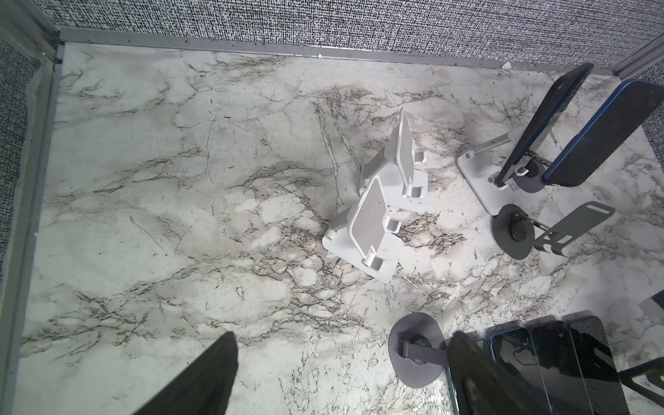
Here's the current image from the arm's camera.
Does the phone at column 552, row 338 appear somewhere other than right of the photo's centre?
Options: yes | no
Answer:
no
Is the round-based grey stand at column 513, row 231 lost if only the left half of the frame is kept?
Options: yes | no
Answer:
yes
